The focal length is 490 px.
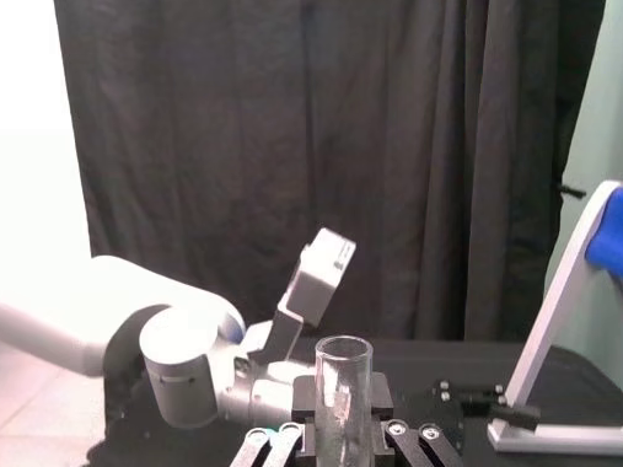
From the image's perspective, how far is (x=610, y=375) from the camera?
3.696ft

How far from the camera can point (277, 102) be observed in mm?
1167

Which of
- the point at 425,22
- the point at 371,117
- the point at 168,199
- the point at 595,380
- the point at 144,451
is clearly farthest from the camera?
the point at 168,199

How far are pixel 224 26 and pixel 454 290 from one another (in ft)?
2.659

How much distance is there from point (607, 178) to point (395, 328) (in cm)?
59.9

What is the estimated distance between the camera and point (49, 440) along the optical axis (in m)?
1.486

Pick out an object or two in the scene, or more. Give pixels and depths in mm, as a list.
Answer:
- open-mouthed test tube [343, 401]: 146 mm

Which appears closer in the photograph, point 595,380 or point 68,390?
point 595,380

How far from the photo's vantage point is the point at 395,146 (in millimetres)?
1105

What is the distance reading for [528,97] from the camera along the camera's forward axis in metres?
0.792

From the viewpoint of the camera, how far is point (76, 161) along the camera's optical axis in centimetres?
129.1

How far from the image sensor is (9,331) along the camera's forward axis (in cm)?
39.9

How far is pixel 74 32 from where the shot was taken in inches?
48.08

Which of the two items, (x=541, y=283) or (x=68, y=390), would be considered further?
(x=68, y=390)

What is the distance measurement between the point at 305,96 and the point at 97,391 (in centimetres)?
130.7

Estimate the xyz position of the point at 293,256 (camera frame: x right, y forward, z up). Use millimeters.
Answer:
(-48, 1259, -58)

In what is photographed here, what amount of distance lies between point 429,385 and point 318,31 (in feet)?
2.746

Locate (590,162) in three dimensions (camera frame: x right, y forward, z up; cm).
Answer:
(68.0, 116.7, 17.3)
